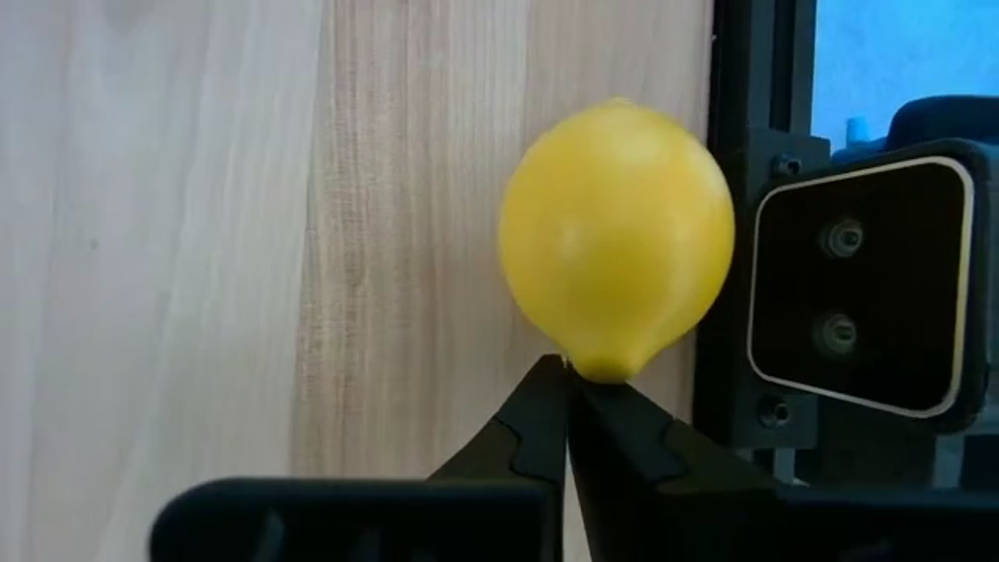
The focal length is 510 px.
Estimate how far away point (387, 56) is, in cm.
11.1
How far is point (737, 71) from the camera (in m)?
0.128
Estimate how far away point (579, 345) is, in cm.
9.1
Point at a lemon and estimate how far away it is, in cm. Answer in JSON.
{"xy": [618, 238], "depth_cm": 8.5}
